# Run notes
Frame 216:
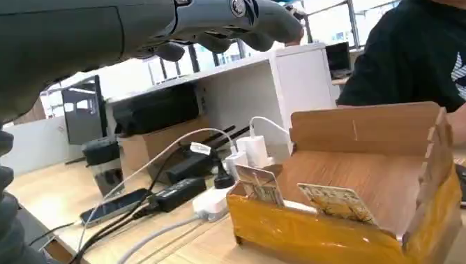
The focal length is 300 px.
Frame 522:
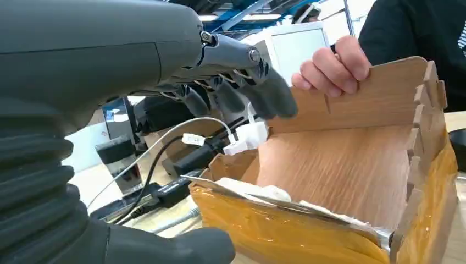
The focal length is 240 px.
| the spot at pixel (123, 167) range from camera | 0.615 m |
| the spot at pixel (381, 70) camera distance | 0.220 m |
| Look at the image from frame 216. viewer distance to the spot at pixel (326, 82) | 0.727 m |
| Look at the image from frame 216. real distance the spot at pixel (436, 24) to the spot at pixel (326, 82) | 0.260 m |
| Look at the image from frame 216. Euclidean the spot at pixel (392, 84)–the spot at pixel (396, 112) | 0.386 m |
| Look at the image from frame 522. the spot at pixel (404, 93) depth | 0.217 m |
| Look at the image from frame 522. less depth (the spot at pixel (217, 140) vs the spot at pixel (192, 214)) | the spot at pixel (192, 214) |
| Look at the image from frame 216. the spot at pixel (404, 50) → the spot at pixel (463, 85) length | 0.138 m |
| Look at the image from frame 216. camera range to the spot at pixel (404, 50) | 0.705 m |
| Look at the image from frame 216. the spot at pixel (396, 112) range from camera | 0.379 m |
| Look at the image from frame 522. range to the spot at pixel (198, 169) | 0.502 m |
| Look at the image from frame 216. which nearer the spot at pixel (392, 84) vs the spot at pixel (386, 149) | the spot at pixel (386, 149) |
